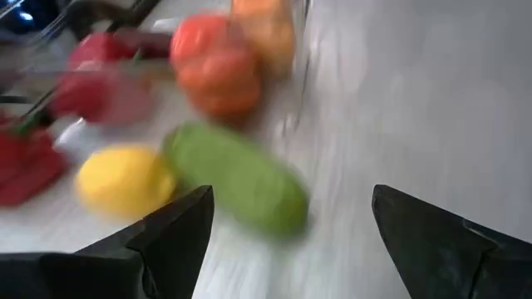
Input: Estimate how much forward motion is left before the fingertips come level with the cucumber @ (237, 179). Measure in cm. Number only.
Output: 5
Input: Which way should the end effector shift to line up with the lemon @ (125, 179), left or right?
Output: left
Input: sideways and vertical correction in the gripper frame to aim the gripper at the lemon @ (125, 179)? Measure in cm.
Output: 10 left and 2 down
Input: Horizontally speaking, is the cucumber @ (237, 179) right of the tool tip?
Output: no
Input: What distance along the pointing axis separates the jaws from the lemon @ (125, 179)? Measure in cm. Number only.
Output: 6
